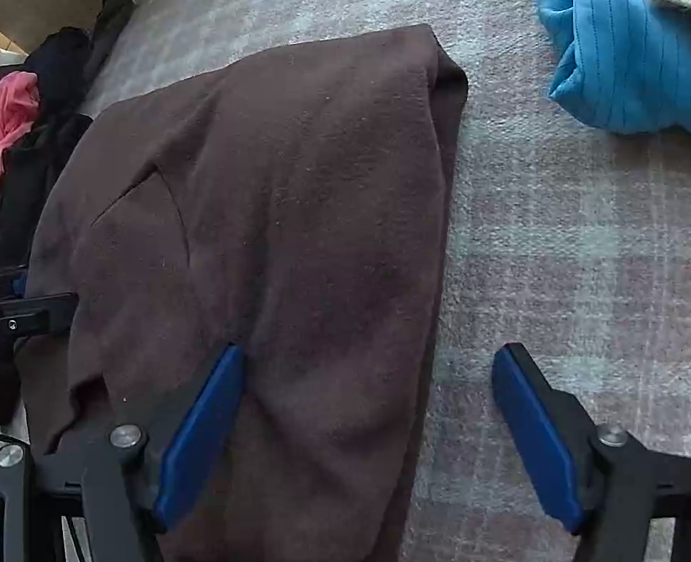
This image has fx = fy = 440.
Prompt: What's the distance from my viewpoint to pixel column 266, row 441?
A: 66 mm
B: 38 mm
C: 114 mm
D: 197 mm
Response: C: 114 mm

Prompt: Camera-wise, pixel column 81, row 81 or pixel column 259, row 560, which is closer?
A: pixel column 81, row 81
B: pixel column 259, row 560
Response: B: pixel column 259, row 560

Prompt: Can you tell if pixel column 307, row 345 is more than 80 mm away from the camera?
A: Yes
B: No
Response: A: Yes

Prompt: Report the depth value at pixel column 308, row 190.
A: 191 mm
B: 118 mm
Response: B: 118 mm

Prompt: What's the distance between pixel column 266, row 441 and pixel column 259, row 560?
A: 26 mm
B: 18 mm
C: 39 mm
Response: C: 39 mm

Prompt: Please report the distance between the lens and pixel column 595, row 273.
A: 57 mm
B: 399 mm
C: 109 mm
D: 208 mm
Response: C: 109 mm

